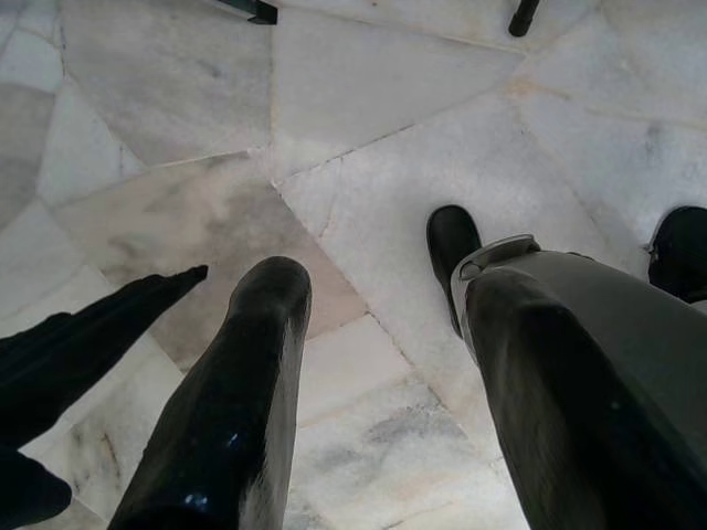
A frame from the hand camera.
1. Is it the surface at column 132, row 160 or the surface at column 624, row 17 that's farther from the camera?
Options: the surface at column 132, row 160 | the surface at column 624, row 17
the surface at column 132, row 160
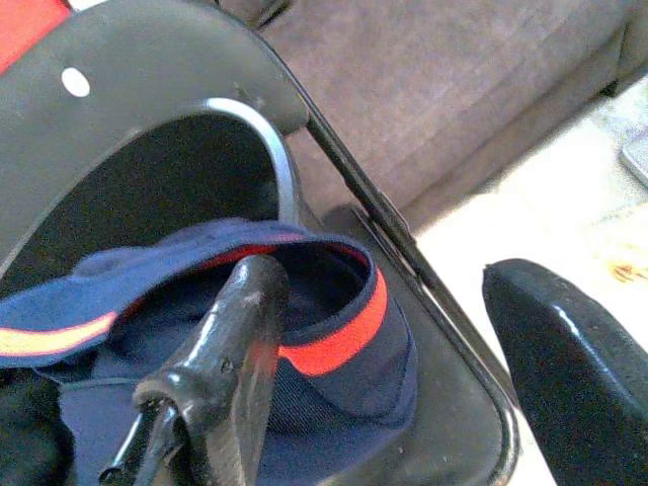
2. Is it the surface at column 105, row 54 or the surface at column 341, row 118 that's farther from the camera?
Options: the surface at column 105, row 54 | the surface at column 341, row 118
the surface at column 341, row 118
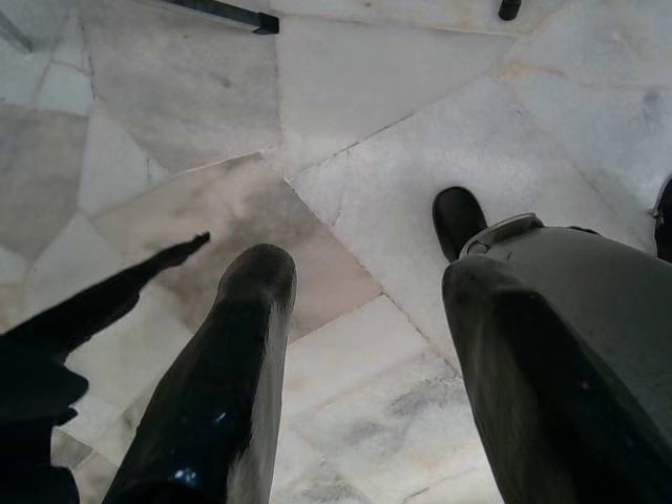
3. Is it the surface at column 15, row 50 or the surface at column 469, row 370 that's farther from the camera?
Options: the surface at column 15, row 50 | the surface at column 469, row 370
the surface at column 15, row 50
